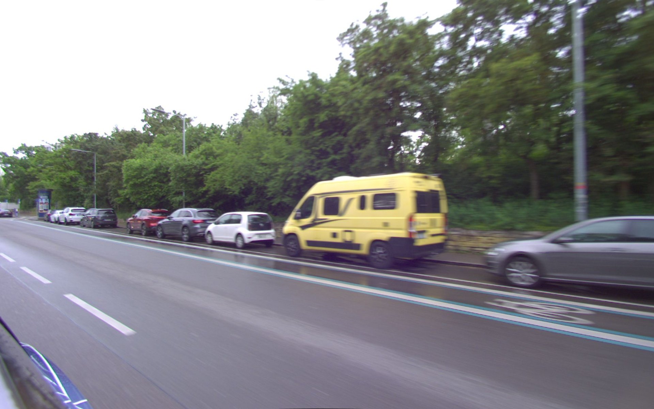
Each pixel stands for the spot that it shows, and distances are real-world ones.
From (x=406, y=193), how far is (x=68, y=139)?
2247 inches

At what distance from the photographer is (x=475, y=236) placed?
11285 millimetres

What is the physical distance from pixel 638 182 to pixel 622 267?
20.8 ft

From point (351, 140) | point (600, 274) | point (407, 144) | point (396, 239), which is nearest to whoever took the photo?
point (600, 274)

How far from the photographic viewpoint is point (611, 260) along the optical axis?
19.3ft

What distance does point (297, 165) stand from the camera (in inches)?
604

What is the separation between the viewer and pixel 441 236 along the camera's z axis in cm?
953

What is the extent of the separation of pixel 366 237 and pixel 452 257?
323 centimetres

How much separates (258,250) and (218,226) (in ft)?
7.57

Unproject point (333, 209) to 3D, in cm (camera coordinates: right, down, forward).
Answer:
(37, 19, 1067)

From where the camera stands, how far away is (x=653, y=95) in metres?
8.75

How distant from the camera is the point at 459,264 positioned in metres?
9.46

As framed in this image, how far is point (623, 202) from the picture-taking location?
9.32m

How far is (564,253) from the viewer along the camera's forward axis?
6340 mm

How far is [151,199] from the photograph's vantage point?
87.5ft

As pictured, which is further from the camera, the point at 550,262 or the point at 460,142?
the point at 460,142

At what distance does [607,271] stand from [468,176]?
8842mm

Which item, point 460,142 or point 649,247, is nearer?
point 649,247

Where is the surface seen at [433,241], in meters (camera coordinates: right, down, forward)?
(2.98, 0.99, 9.09)

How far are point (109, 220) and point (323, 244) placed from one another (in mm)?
25928

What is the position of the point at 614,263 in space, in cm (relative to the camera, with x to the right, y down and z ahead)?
(507, 101, 588)

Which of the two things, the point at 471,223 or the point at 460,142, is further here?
the point at 460,142

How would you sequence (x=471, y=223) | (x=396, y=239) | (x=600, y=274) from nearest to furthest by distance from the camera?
(x=600, y=274) → (x=396, y=239) → (x=471, y=223)
